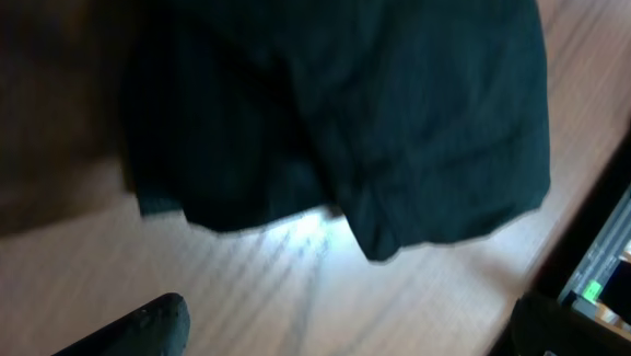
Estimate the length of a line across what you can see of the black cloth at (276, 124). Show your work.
Actual size: about 14.8 cm
Edges: (124, 124), (547, 124)
Size in pixels = 547 - 124 = 423 px
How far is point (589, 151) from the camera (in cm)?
26.1
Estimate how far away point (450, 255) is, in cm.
22.0
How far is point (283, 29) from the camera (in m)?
0.089
